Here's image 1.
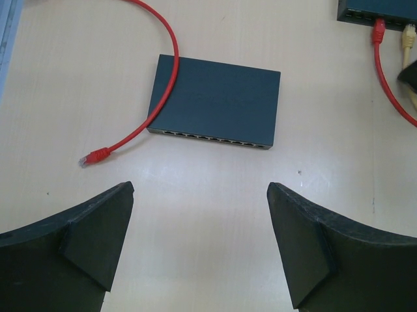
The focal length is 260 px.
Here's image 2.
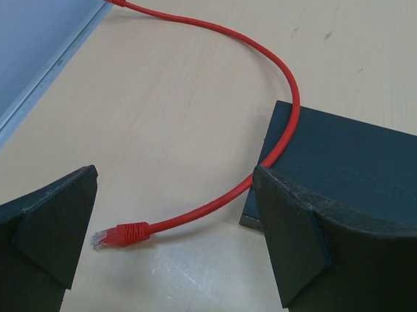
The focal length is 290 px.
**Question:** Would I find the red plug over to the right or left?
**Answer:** left

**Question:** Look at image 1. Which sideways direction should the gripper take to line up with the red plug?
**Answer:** right

